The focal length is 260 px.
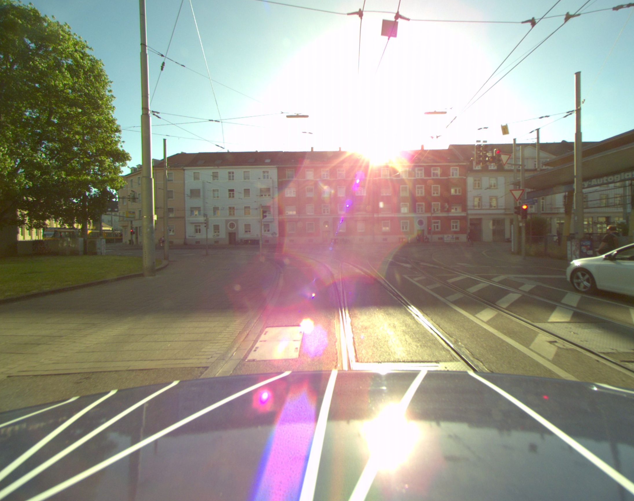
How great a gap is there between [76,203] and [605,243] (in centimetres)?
2746

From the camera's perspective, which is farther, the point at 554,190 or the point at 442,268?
the point at 554,190

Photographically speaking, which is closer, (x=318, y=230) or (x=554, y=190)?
(x=554, y=190)

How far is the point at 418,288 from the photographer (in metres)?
7.81

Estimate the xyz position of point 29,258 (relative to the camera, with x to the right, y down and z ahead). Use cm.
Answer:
(-1997, 50, 2003)

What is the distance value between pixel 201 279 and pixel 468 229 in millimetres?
50554

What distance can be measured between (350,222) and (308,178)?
38.1 ft

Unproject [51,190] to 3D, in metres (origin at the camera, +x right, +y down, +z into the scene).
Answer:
(-15.54, -3.58, 16.61)

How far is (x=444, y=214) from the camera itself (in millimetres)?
48607

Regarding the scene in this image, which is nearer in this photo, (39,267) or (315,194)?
(39,267)

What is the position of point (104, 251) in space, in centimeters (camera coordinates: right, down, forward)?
(-1733, 1, 2316)

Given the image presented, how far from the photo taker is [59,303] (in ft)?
24.3

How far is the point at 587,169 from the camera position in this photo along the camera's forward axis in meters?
11.6

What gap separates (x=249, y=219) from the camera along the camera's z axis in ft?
169

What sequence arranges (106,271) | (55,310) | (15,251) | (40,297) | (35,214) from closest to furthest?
(55,310) < (40,297) < (106,271) < (35,214) < (15,251)

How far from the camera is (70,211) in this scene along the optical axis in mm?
19266

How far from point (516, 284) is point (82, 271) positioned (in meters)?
17.3

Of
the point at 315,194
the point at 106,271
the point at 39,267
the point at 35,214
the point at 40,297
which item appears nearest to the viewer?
the point at 40,297

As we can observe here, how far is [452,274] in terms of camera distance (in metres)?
10.2

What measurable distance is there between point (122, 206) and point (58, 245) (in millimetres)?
43315

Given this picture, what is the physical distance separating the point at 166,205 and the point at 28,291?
10621 mm

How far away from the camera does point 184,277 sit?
11547mm

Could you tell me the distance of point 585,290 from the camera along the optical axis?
6123 mm
